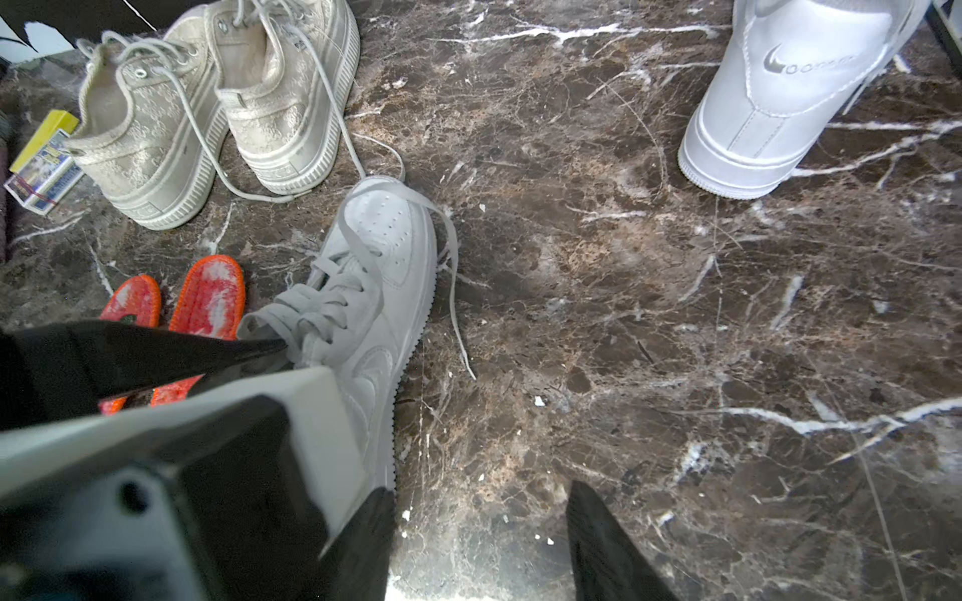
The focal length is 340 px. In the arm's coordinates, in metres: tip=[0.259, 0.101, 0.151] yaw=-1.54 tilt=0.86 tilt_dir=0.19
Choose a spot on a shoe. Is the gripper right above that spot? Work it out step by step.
Shoe: at (375, 271)
Where the gripper would land: (516, 474)
Error right in the picture ≈ -0.080 m
Error up in the picture ≈ 0.112 m
Picture right, in the arm's axes = (cos(yaw), sin(yaw)) = (cos(-1.54), sin(-1.54)) = (0.031, -1.000)
Picture up, in the arm's axes = (-sin(yaw), cos(yaw)) = (1.000, 0.031)
Move = error right · picture right + error up · picture up = -0.080 · (0.031, -1.000) + 0.112 · (1.000, 0.031) = (0.110, 0.083) m
Target = tip + move = (0.259, 0.101) + (0.110, 0.083) = (0.369, 0.184) m
Length of the move = √(0.110² + 0.083²) = 0.138 m
Lined up (within 0.02 m)? 0.138 ≥ 0.02, so no
